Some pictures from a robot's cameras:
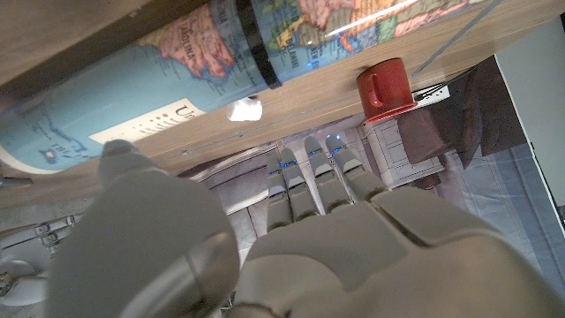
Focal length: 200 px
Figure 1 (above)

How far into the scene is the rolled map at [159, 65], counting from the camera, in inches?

5 inches

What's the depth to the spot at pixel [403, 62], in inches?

14 inches

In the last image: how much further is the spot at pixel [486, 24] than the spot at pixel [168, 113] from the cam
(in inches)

6 inches

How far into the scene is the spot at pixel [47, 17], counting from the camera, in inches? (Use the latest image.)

4 inches

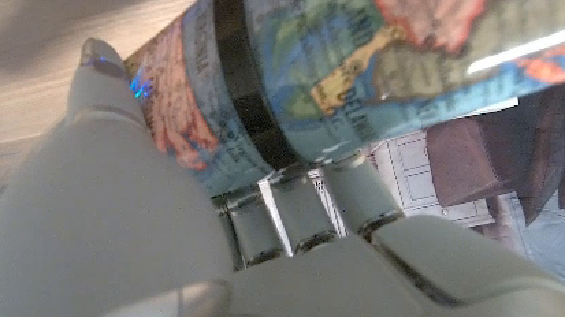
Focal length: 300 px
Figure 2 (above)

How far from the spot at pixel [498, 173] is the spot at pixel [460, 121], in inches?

5 inches

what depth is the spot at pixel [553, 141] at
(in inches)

30 inches

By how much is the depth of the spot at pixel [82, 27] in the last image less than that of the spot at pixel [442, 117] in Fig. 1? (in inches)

20 inches

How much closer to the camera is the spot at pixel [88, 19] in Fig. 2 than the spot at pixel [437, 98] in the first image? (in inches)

18 inches

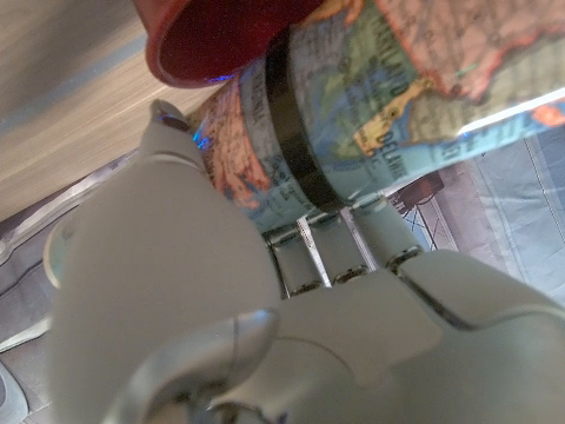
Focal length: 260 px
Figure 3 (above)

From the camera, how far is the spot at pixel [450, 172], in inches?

20 inches

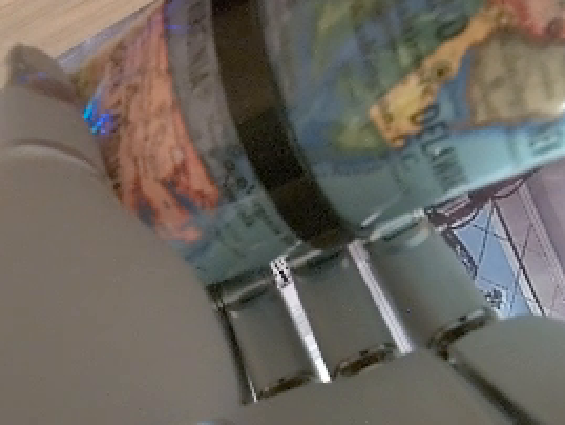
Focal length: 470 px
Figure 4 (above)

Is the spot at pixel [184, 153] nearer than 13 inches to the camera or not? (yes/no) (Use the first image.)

no

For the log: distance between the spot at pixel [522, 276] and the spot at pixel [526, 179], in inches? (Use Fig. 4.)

4 inches

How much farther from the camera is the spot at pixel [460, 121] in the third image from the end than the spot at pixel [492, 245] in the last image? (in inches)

9 inches

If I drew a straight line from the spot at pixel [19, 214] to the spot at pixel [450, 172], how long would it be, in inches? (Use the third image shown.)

33 inches

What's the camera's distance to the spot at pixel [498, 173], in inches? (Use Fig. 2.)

30 inches

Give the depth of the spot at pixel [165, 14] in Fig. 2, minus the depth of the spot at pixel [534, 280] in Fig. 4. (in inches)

-14 inches

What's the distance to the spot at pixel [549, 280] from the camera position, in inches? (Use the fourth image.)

21 inches

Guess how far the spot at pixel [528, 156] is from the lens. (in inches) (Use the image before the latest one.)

20 inches

